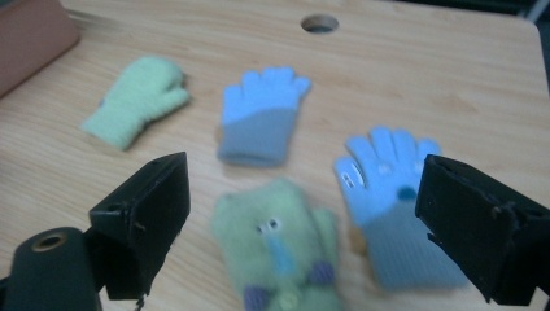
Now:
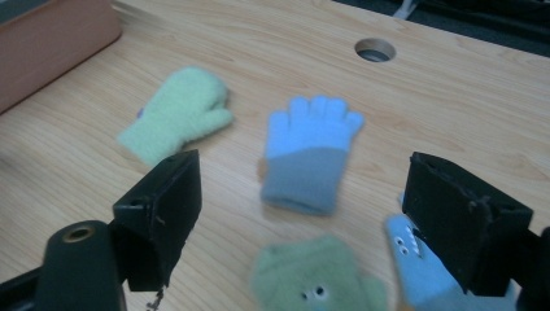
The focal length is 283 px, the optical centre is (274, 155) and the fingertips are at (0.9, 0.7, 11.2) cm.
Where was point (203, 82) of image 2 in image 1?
[158, 67]
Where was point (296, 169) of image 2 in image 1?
[249, 129]
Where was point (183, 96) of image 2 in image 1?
[141, 82]
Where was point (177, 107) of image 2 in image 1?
[135, 92]
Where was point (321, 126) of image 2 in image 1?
[271, 92]
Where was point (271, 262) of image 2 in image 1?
[227, 206]
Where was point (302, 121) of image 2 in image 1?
[254, 90]
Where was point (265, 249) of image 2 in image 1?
[221, 196]
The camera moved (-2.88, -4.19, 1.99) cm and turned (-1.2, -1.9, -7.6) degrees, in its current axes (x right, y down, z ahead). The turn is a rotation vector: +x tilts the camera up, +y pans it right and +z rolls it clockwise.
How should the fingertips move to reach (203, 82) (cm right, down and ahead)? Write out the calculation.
In image 1: (158, 67)
Lens distortion: small
With the camera's turn undone = (158, 67) rotated by (1.2, 1.9, 7.6) degrees = (181, 48)
Parallax in y = 48 − 82 = -34 px
Pixels from centre = 48 − 155 = -107 px
Depth = (focal length × move down − pixels from centre × move ahead) ÷ parallax = (283 × (-4.19) − (-107) × 1.99) ÷ (-34) = (-1185.77 − (-212.93)) ÷ (-34) = -972.84 ÷ (-34) = 28.6 cm
Right of the camera = (x − centre x) × depth ÷ focal length = (203 − 274) × 28.6 ÷ 283 = -7.2 cm
Down from the camera = (y − centre y) × depth ÷ focal length = (82 − 155) × 28.6 ÷ 283 = -7.4 cm
Offset = (right, down, depth) − fingertips = (-7.2, -7.4, 28.6) − (0.9, 0.7, 11.2) = (-8.1, -8.1, 17.4) cm
Is that point where the fingertips would close? no
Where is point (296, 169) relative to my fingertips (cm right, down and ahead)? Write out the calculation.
In image 1: (249, 129)
Lens distortion: small
With the camera's turn undone = (249, 129) rotated by (1.2, 1.9, 7.6) degrees = (262, 121)
Parallax in y = 121 − 169 = -48 px
Pixels from centre = 121 − 155 = -34 px
Depth = (focal length × move down − pixels from centre × move ahead) ÷ parallax = (283 × (-4.19) − (-34) × 1.99) ÷ (-48) = (-1185.77 − (-67.66)) ÷ (-48) = -1118.11 ÷ (-48) = 23.3 cm
Right of the camera = (x − centre x) × depth ÷ focal length = (296 − 274) × 23.3 ÷ 283 = 1.8 cm
Down from the camera = (y − centre y) × depth ÷ focal length = (169 − 155) × 23.3 ÷ 283 = 1.2 cm
Offset = (right, down, depth) − fingertips = (1.8, 1.2, 23.3) − (0.9, 0.7, 11.2) = (0.9, 0.5, 12.1) cm
Is that point where the fingertips would close? no
